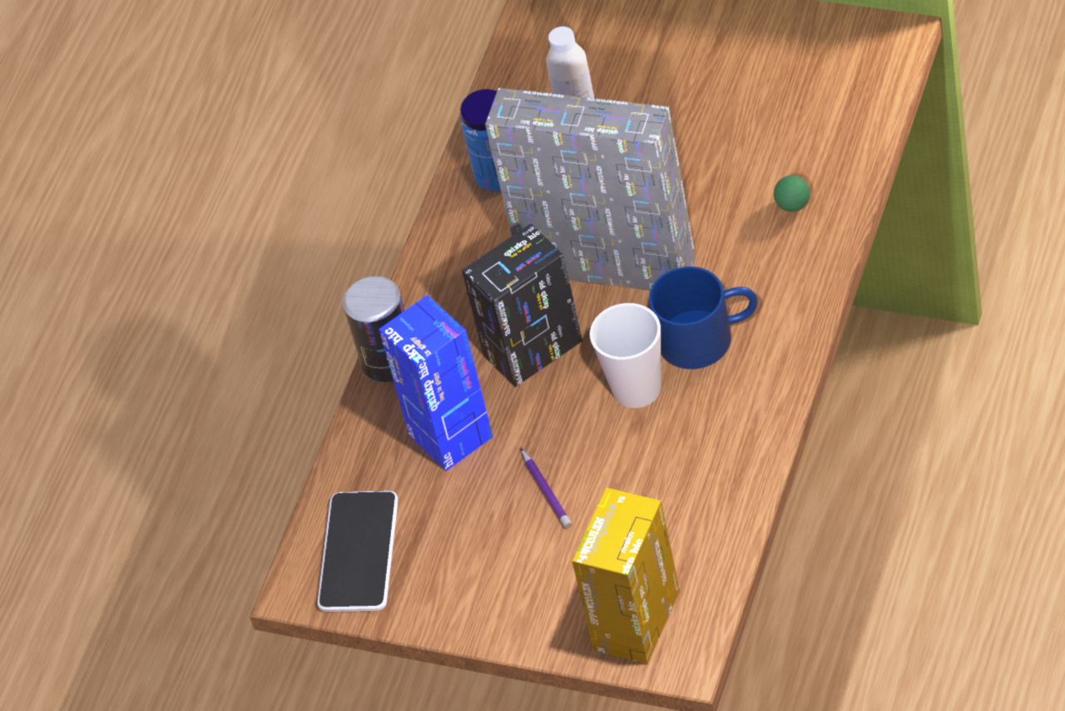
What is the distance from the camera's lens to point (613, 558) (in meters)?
4.229

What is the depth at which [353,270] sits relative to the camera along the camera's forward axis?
5543 millimetres

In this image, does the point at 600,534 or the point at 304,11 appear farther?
the point at 304,11

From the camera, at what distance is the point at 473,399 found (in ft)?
14.759

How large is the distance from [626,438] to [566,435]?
0.227 feet

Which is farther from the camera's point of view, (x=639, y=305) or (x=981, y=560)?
(x=981, y=560)

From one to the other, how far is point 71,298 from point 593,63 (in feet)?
3.388

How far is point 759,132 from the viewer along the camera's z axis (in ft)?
15.708

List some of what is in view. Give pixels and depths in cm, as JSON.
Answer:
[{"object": "pen", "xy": [547, 490], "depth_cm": 449.8}, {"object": "can", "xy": [369, 317], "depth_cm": 454.3}]

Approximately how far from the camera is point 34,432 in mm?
5449

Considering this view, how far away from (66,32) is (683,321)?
1599 millimetres

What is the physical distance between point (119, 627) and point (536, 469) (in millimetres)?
922

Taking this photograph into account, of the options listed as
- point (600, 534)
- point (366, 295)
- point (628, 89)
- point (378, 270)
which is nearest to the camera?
point (600, 534)

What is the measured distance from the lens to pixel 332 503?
4.533 metres

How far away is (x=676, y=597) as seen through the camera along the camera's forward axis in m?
4.394

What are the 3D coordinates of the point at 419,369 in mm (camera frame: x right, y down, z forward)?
(-123, 15, 4400)

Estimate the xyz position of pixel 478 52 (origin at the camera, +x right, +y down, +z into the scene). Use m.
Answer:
(-0.078, -0.433, 5.757)

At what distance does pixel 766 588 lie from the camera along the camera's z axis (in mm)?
5119
